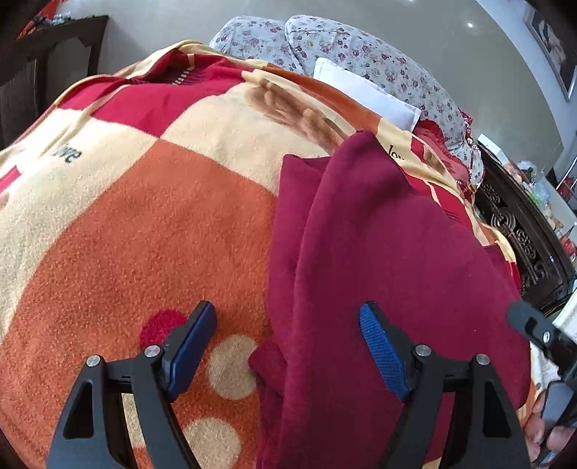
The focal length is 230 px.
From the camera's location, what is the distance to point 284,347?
103 mm

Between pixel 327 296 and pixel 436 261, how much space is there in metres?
0.108

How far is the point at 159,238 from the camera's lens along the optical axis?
0.394ft

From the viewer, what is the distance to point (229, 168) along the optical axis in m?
0.158

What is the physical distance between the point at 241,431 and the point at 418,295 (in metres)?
0.139

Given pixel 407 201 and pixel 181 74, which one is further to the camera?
pixel 181 74

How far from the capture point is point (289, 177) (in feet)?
0.494

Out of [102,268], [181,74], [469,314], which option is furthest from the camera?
[181,74]

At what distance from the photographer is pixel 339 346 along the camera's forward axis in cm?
10.1

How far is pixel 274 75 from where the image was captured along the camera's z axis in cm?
30.9

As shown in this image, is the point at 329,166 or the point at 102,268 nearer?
the point at 102,268

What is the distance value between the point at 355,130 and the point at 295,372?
359 millimetres

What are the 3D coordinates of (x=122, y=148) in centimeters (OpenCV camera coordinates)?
(-13.2, -7.0, 13.6)

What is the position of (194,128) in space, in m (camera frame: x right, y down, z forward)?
(-0.077, -0.089, 0.163)

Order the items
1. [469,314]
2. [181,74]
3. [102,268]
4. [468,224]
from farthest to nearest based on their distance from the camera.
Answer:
[468,224]
[181,74]
[469,314]
[102,268]

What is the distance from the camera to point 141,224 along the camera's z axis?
11.8 centimetres

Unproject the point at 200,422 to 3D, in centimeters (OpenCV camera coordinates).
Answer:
(-4.3, 9.1, 7.6)

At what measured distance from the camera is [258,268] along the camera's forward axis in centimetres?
14.1

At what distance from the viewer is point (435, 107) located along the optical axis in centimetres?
67.2

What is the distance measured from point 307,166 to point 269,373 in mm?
131

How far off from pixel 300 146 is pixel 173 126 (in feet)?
0.367

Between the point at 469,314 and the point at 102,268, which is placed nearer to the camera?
the point at 102,268

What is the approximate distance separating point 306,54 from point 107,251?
82.8 centimetres
